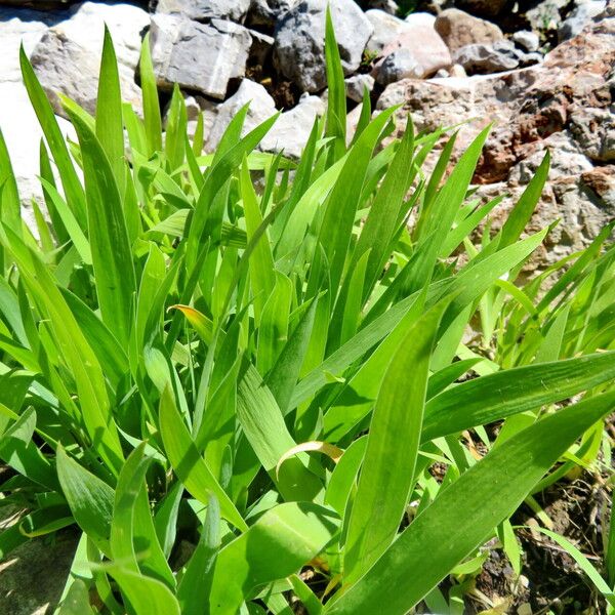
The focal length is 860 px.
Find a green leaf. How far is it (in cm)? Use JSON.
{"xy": [392, 449], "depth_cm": 64.8}
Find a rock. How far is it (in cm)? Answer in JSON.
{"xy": [202, 47], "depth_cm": 134.4}
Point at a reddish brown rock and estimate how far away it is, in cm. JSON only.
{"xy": [464, 29], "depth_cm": 169.5}
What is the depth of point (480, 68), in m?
1.504
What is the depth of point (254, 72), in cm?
143.5
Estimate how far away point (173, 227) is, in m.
0.830
